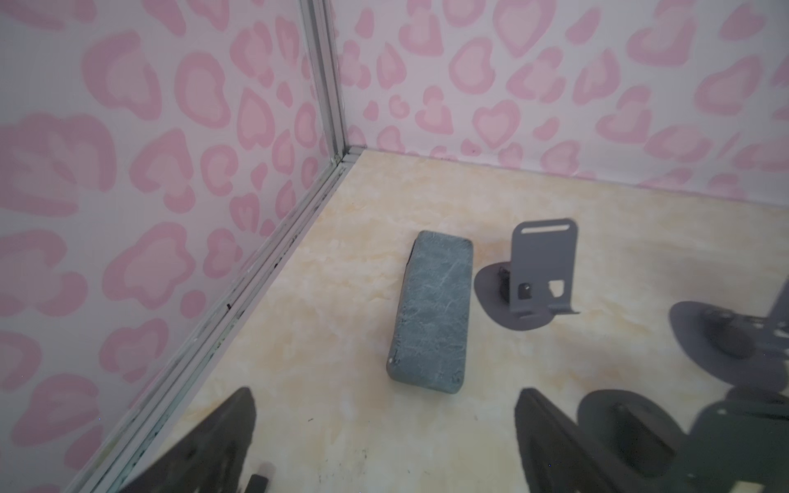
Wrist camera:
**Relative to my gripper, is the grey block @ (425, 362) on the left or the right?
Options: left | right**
right

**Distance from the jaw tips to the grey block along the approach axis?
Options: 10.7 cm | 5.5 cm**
10.7 cm

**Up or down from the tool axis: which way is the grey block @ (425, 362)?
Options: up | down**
down

